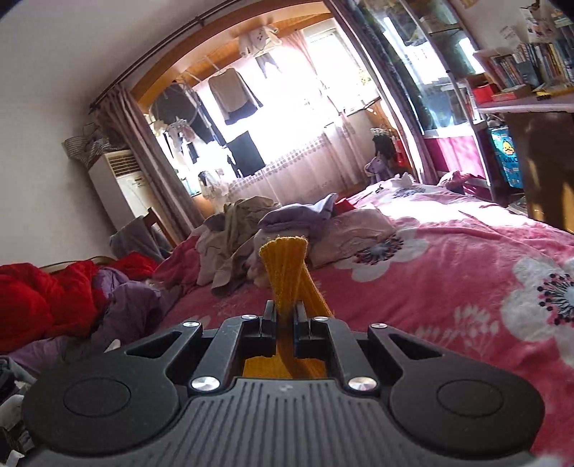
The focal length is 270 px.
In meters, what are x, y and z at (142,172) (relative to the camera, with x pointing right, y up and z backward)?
(-1.297, 0.653, -2.143)

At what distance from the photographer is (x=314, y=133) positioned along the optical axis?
3.170m

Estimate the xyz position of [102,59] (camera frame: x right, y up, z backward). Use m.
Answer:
(-1.637, 1.658, -1.548)

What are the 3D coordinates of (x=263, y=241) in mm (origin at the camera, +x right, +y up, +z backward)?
(-51, 5, -677)

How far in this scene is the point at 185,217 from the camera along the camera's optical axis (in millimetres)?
2265

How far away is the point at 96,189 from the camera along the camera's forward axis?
73.62 inches

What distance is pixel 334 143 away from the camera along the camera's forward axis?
3.213 m

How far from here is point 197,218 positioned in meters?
2.345

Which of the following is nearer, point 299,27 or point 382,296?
point 382,296

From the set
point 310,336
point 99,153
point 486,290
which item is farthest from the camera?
point 99,153

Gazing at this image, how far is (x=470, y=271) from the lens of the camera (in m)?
0.336

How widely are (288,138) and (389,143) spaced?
1249mm

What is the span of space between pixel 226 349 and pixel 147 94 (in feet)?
9.445

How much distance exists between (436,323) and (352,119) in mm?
3331

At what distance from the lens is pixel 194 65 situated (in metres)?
2.563

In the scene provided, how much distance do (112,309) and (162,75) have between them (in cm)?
229.0

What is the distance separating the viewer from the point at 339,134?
3.170 meters

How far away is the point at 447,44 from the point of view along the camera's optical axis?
40.70 inches

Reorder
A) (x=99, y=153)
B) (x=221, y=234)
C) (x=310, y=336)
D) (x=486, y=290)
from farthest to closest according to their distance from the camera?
(x=99, y=153) > (x=221, y=234) > (x=486, y=290) > (x=310, y=336)

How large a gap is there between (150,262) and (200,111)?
2.007 m

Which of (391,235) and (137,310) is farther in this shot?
(137,310)

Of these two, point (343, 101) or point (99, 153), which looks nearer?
point (99, 153)

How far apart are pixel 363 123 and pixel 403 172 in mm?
934
